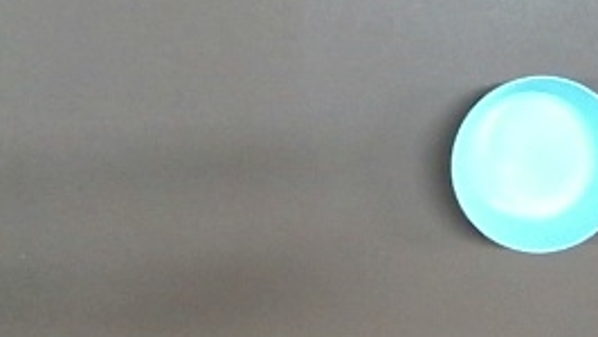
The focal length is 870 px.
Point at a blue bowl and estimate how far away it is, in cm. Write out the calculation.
Location: (540, 162)
Endpoints: (540, 77), (540, 252)
Size in the image = 252 - 77 = 175 px
Real size ≈ 12.3 cm
Depth = focal length × real size / size in the image = 870 × 12.3 / 175 = 61.1 cm
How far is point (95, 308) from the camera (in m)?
0.651
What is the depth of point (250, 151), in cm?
63.3
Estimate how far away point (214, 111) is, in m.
0.629
